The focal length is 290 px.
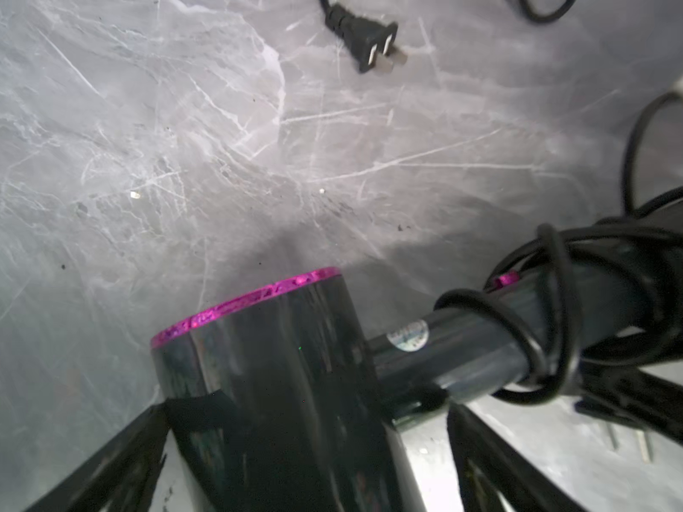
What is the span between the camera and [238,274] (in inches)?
5.88

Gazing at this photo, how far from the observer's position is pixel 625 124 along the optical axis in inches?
7.48

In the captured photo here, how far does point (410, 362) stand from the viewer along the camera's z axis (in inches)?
3.77

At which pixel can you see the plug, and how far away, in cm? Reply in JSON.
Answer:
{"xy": [364, 44], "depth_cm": 17.8}

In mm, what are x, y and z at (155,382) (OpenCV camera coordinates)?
(-94, 60, 135)

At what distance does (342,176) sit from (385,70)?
0.237 ft

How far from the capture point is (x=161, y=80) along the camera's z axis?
0.547ft

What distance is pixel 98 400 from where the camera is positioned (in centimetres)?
13.1

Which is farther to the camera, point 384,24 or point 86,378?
point 384,24

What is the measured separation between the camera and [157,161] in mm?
157

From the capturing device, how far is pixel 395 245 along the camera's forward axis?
161 mm

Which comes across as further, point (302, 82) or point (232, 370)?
point (302, 82)

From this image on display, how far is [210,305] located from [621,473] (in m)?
0.216

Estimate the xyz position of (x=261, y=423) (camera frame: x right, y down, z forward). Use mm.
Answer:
(-22, 42, 74)

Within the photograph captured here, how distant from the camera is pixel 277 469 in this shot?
72 mm

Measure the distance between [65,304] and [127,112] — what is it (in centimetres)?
10.9

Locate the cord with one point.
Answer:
(570, 312)

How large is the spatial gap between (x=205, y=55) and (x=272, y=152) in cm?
7.7

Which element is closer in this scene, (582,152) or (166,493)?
(166,493)
